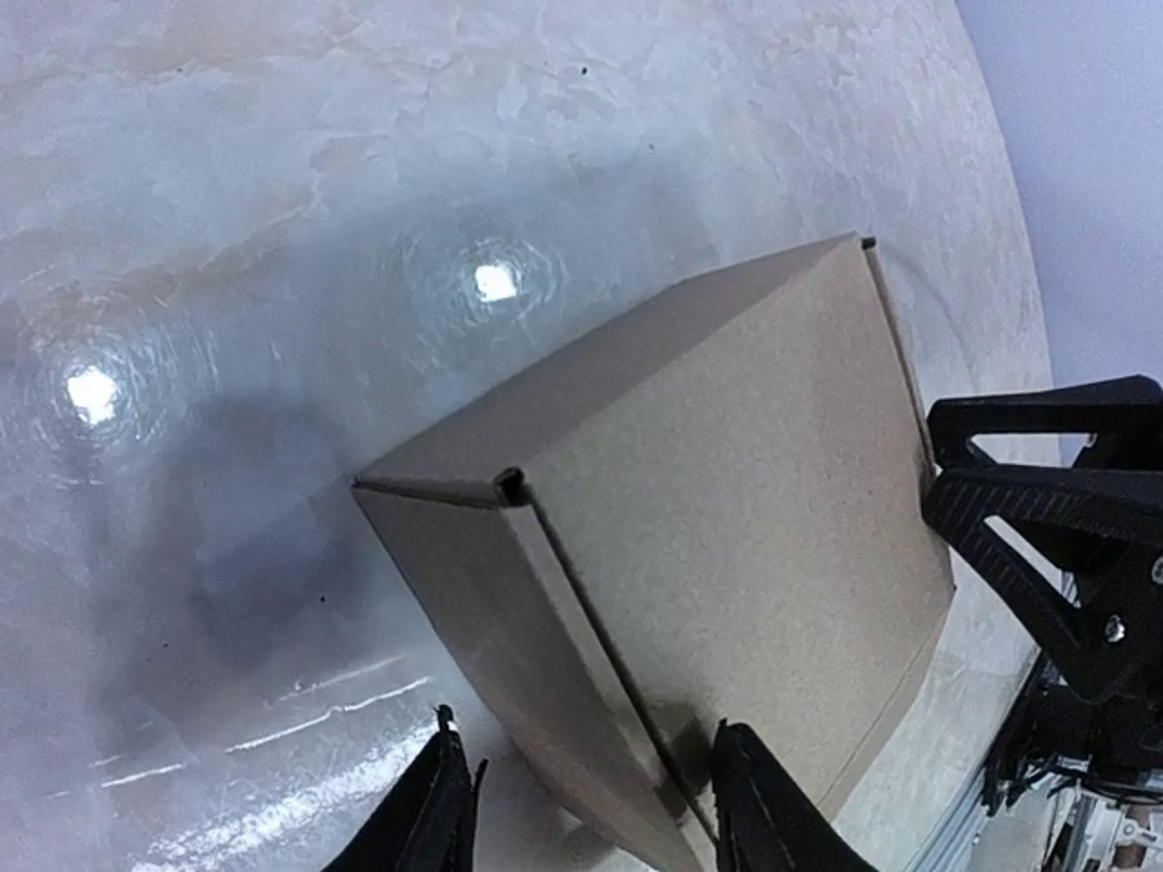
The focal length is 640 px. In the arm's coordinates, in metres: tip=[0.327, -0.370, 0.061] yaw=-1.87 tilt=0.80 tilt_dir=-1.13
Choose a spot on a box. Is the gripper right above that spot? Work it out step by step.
Box: at (729, 529)
Spot straight below the gripper: (591, 754)
Error right in the image ≈ 0.022 m
Error up in the image ≈ 0.035 m
Image right, in the arm's axes = (cos(yaw), sin(yaw)) = (cos(-1.87), sin(-1.87)) = (-0.295, -0.956)
Image up, in the arm's axes = (-sin(yaw), cos(yaw)) = (0.956, -0.295)
Move = error right × image right + error up × image up = 0.022 × (-0.295, -0.956) + 0.035 × (0.956, -0.295) = (0.027, -0.031) m
Goal = tip + move = (0.327, -0.370) + (0.027, -0.031) = (0.354, -0.401) m
Distance to move = √(0.027² + (-0.031)²) = 0.041 m
Lined up (within 0.02 m)? 0.041 ≥ 0.02, so no
